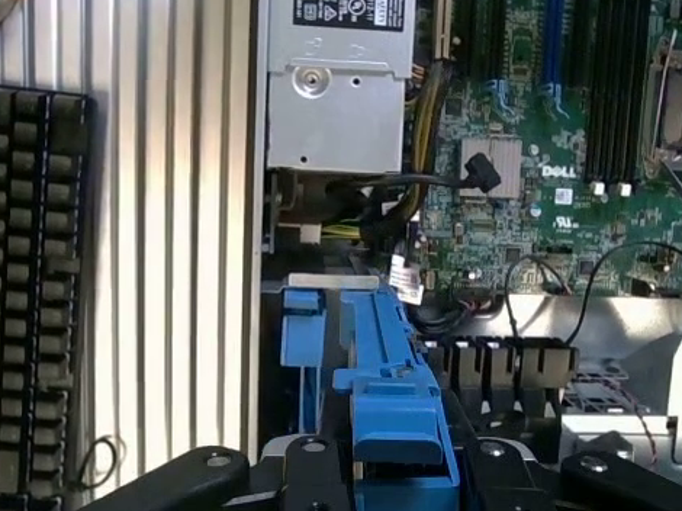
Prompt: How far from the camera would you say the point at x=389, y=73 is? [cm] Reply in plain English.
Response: 26.2 cm or so.

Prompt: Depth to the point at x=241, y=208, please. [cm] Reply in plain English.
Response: It's about 43.0 cm away.

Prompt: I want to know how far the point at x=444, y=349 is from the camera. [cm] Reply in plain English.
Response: The depth is 36.2 cm.

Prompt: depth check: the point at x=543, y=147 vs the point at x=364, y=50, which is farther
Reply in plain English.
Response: Looks like the point at x=543, y=147.

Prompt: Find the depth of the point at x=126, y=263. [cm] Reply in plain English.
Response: 43.7 cm.

